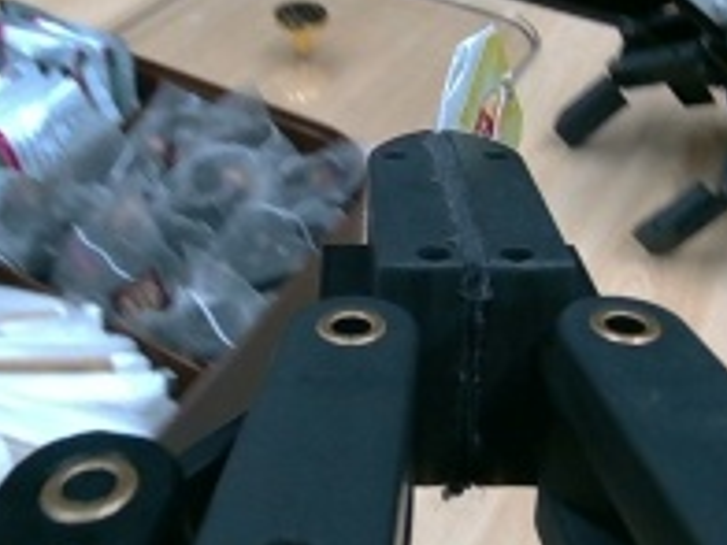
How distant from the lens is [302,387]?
71mm

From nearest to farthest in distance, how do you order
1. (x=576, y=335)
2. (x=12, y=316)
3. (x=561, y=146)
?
1. (x=576, y=335)
2. (x=12, y=316)
3. (x=561, y=146)

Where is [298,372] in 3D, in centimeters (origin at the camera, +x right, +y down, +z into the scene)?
(-0.6, 0.9, 7.4)

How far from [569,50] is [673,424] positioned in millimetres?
495

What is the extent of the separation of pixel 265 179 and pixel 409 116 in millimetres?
163

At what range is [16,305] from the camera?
0.284 m

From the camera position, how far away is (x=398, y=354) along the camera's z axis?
0.076m

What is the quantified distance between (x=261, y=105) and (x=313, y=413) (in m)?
0.287

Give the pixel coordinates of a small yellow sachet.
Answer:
[480,90]

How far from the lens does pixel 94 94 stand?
36.5cm

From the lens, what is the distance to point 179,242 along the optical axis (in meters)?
0.299

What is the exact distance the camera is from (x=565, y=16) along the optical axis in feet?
1.811

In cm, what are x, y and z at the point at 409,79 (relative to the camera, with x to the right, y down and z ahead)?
(2.9, -11.8, 48.8)

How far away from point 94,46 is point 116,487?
34.1 cm

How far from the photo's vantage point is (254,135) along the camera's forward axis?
0.340m

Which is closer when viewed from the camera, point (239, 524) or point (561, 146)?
point (239, 524)

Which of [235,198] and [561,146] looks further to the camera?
[561,146]

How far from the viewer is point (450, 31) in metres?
0.530
